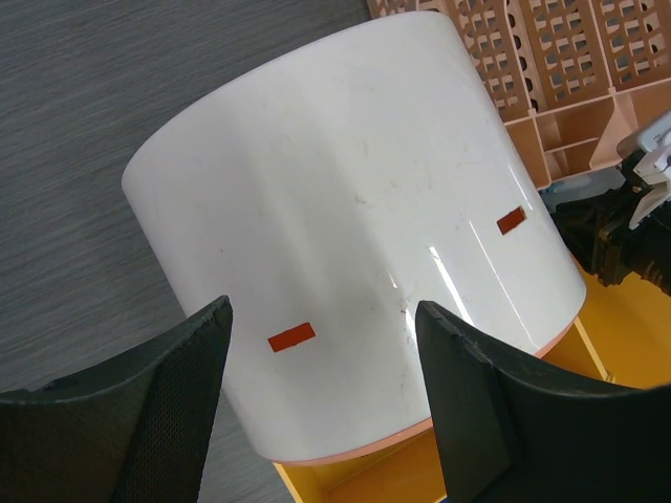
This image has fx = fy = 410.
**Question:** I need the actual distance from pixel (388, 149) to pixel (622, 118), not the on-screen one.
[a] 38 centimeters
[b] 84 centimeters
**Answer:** a

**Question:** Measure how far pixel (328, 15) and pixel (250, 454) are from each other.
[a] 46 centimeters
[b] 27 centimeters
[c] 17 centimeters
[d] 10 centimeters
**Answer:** a

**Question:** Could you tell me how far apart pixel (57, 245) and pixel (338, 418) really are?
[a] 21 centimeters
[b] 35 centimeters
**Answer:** b

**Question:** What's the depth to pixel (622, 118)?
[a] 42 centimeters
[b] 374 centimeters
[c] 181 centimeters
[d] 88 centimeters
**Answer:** a

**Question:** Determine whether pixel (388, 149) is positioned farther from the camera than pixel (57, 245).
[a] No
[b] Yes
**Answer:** a

